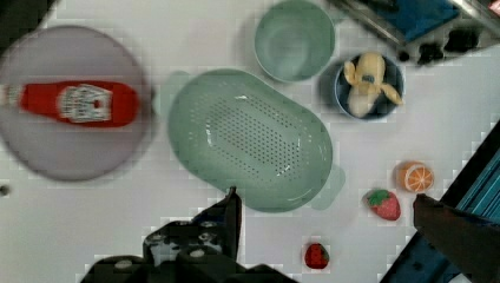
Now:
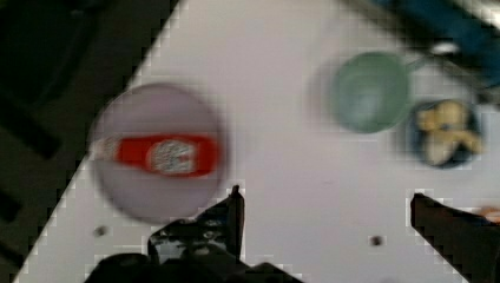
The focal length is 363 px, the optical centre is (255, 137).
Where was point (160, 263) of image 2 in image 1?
on the gripper
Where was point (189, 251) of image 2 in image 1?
on the gripper
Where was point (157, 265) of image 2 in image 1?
on the gripper
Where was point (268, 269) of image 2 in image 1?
on the gripper
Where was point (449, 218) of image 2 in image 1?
on the gripper
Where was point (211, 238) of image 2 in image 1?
on the gripper
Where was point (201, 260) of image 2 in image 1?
on the gripper
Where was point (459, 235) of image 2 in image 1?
on the gripper
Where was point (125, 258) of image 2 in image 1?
on the gripper
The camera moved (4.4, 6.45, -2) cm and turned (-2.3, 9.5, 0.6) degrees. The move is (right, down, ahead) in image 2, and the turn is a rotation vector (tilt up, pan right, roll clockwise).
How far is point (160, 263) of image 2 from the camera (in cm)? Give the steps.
Match in image 1: it moves with the camera, so can't triangulate
Depth by eye ≈ 10.4 cm
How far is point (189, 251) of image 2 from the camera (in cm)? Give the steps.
Match in image 1: it moves with the camera, so can't triangulate
Depth by eye ≈ 10.3 cm
